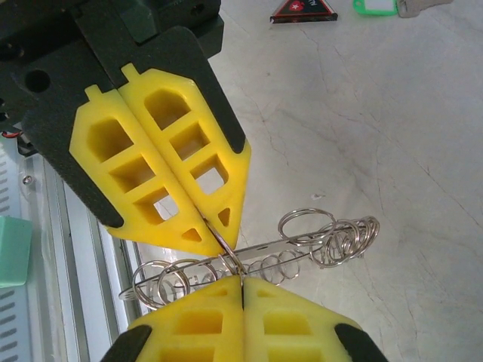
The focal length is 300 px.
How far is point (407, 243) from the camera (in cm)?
22.7
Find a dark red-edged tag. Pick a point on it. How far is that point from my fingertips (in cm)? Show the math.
Where the fingertips would meet: pixel (242, 293), depth ~ 9.3 cm
Dark red-edged tag: pixel (315, 14), depth ~ 30.7 cm
Ahead = object depth - fingertip depth = 30.7 - 9.3 = 21.4 cm
Right of the fingertips ~ 8.0 cm
Down from the fingertips ~ -21.0 cm
Straight-line distance = sqrt(ahead**2 + right**2 + down**2) = sqrt(21.4**2 + 8.0**2 + (-21.0)**2) = 31.0 cm
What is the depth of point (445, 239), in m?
0.224
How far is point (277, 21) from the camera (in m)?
0.318
